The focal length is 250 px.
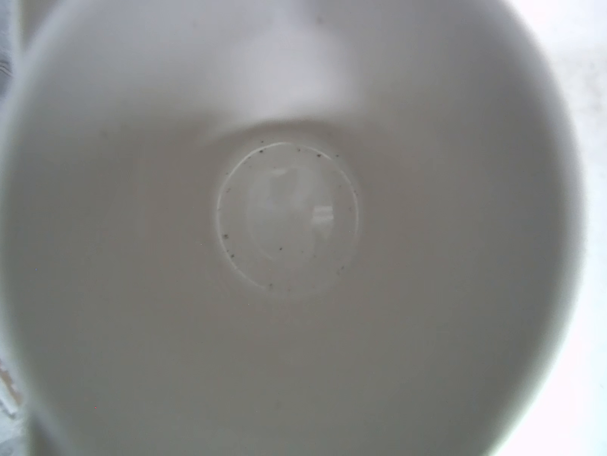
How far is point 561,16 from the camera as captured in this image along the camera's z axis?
0.130 m

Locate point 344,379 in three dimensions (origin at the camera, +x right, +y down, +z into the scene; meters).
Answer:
(0.014, 0.048, 0.091)

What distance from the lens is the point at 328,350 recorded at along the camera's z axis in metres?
0.102

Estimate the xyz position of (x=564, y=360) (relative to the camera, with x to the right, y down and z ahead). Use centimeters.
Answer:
(12.7, 6.0, 13.8)

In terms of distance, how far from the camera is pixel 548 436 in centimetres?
13.8

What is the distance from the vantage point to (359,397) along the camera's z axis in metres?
0.083

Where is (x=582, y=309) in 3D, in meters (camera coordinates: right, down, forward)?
(0.134, 0.036, 0.136)

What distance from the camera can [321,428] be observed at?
77 mm

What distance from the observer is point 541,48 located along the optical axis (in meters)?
0.130

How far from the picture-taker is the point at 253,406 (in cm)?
8.0

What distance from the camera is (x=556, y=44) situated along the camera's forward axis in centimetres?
13.1

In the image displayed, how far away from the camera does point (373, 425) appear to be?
0.076m
